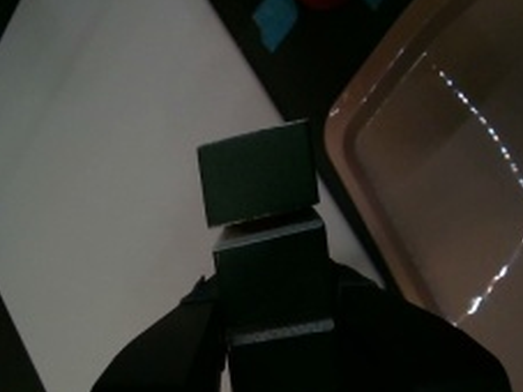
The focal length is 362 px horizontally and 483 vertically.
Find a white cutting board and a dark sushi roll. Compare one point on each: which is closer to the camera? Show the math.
White cutting board: at (100, 179), depth ≈ 29.6 cm
Dark sushi roll: at (261, 183), depth ≈ 11.1 cm
Comparison: 11.1 < 29.6
Closer to the camera: dark sushi roll
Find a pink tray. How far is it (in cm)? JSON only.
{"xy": [454, 155], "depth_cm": 20.6}
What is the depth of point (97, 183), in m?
0.30
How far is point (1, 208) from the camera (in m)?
0.34
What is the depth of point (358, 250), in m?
0.23
